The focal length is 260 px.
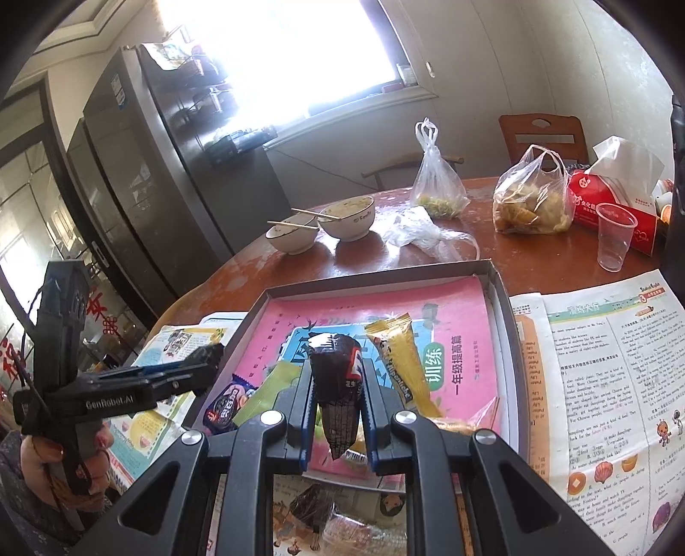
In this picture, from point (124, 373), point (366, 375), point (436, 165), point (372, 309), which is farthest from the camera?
point (436, 165)

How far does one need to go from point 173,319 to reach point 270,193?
928 millimetres

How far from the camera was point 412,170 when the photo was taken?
44.44 inches

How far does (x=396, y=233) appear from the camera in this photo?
0.382m

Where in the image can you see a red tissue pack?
[591, 188]

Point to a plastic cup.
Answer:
(614, 242)

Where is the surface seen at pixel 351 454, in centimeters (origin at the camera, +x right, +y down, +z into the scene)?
(0.8, 10.5, 15.6)

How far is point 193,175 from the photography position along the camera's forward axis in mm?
792

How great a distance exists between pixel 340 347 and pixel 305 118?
138.1cm

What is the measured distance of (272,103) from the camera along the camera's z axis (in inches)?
43.30

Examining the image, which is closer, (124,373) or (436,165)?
(124,373)

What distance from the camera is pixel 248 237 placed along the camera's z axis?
3.532 ft

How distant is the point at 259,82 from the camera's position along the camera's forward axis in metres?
1.013

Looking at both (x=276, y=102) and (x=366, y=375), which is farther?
(x=276, y=102)

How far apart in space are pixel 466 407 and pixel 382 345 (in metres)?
0.085

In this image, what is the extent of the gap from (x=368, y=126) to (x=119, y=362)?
208.8 cm

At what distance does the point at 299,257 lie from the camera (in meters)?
0.526

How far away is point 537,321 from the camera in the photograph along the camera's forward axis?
20.9 centimetres

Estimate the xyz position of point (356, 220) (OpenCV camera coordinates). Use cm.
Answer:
(3.0, -13.8, 44.6)
